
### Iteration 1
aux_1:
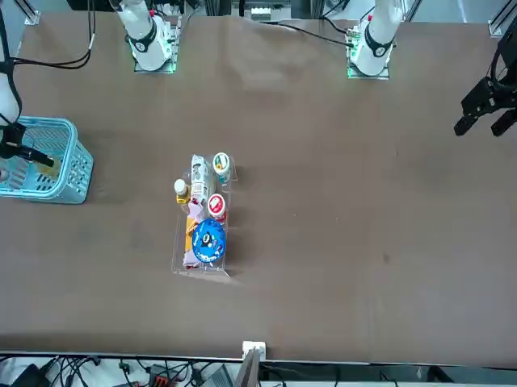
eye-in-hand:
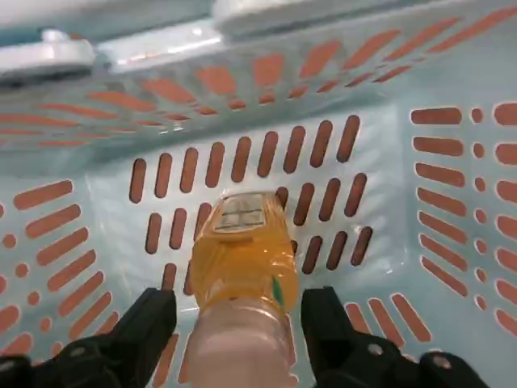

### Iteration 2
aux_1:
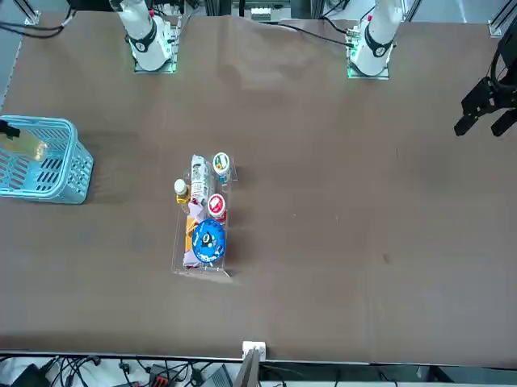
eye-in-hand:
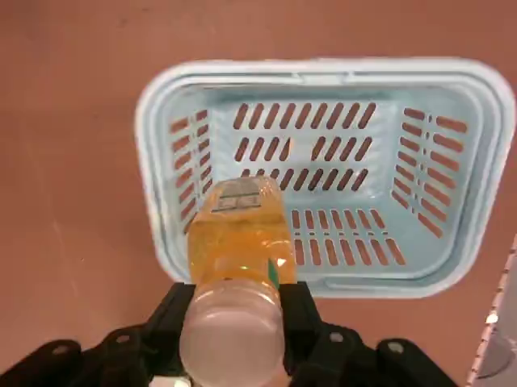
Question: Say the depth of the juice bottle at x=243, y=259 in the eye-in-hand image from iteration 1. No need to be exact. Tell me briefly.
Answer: It's 161mm away.

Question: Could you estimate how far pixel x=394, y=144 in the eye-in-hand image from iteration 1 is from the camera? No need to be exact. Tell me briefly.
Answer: That's 246mm.

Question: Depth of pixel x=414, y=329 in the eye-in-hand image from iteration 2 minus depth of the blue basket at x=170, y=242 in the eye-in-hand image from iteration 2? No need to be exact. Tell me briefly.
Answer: It's 261mm farther away.

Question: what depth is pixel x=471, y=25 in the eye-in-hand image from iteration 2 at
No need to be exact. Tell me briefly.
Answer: I'd estimate 385mm.

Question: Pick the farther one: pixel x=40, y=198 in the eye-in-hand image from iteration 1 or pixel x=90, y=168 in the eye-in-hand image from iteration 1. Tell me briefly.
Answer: That would be pixel x=90, y=168 in the eye-in-hand image from iteration 1.

